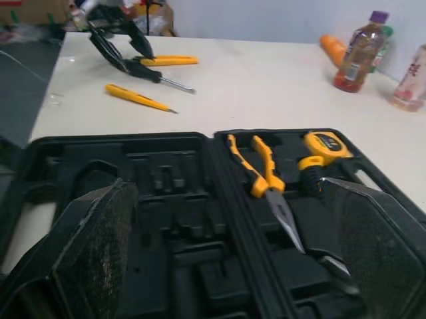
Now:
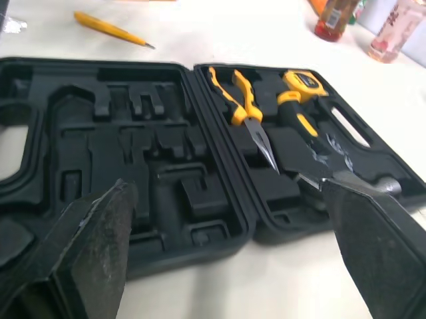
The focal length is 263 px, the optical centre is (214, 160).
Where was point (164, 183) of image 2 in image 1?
[182, 264]
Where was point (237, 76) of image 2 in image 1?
[256, 142]
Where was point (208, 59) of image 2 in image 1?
[228, 121]
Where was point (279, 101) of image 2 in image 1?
[301, 167]
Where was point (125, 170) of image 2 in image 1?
[143, 254]
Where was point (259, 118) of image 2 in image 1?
[280, 188]
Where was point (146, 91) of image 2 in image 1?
[166, 163]
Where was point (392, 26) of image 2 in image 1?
[414, 76]
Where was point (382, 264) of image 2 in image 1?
on the gripper
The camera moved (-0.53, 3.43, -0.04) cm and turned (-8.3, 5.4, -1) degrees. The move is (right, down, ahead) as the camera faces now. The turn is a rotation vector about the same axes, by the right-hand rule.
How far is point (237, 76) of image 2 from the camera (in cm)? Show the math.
Match in image 1: (256, 142)
Lens distortion: small
With the camera's turn undone = (256, 142) rotated by (8.3, -5.4, 1) degrees = (232, 104)
Shift in y = 104 - 76 = 28 px
Pixels from centre = 104 - 160 = -56 px
Depth = (focal length * move down - pixels from centre * move ahead) / shift = (263 * 3.43 - (-56) * (-0.04)) / 28 = (902.09 - 2.24) / 28 = 899.85 / 28 = 32.1 cm
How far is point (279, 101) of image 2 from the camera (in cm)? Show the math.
Match in image 1: (301, 167)
Lens distortion: small
With the camera's turn undone = (301, 167) rotated by (8.3, -5.4, 1) degrees = (275, 130)
Shift in y = 130 - 101 = 29 px
Pixels from centre = 130 - 160 = -30 px
Depth = (focal length * move down - pixels from centre * move ahead) / shift = (263 * 3.43 - (-30) * (-0.04)) / 29 = (902.09 - 1.2) / 29 = 900.89 / 29 = 31.1 cm
